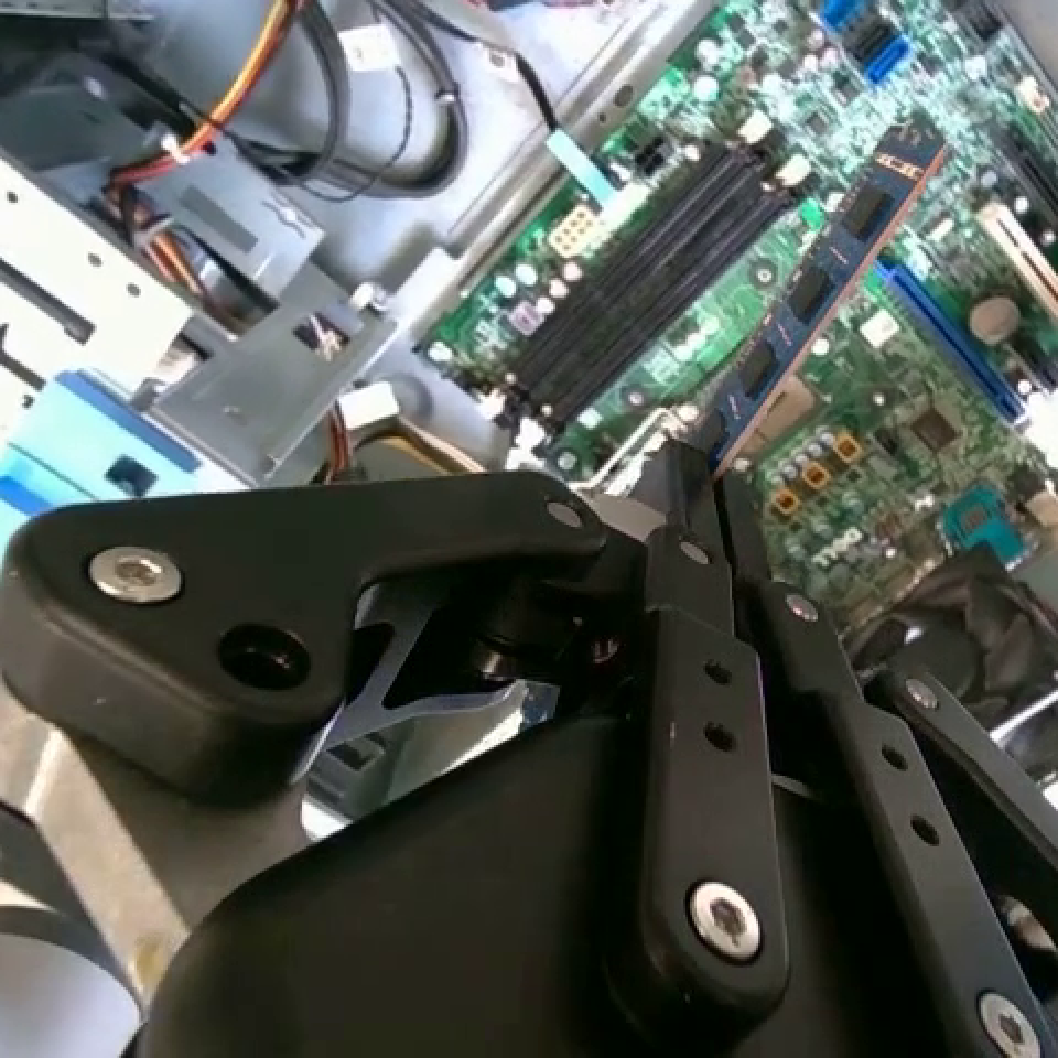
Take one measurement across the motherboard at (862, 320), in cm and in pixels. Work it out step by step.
Actual size: about 23.5 cm
Endpoints: (630, 116), (1044, 480)
Size in the image = sqrt((1044 - 630)^2 + (480 - 116)^2) = 551 px
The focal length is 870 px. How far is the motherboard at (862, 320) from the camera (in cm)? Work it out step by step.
Distance from the camera = focal length * actual size / size in the image = 870 * 23.5 / 551 = 37.1 cm
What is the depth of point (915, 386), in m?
0.378
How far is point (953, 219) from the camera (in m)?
0.342
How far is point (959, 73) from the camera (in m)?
0.317
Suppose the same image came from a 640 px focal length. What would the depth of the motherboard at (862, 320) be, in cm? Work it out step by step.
Distance from the camera = focal length * actual size / size in the image = 640 * 23.5 / 551 = 27.3 cm
